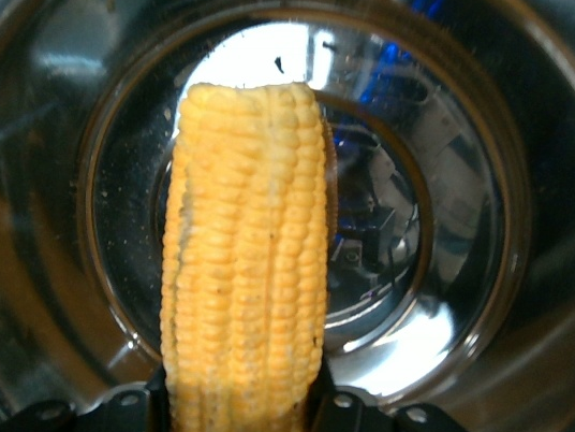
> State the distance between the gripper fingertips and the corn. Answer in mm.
64 mm, roughly.
